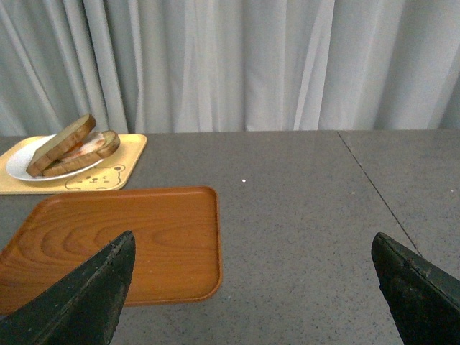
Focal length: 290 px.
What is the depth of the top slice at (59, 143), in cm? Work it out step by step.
True span ≈ 15.6 cm
Edges: (27, 171), (92, 117)
Span in pixels = √((92 − 27)² + (171 − 117)²) = 85 px
Distance from the camera = focal length × true span / span in pixels = 290 × 15.6 / 85 = 53.2 cm
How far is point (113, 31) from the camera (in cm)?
60.9
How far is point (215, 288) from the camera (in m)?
0.35
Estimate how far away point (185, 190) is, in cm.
51.4
